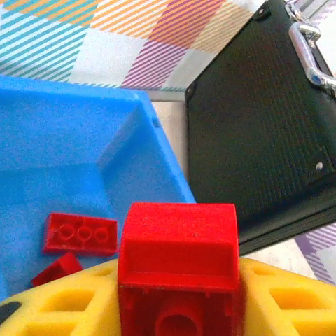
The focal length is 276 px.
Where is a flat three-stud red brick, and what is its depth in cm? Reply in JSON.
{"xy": [79, 233], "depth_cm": 24.8}
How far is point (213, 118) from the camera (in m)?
0.374
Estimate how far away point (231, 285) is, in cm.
7.2
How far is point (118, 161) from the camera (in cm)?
28.7
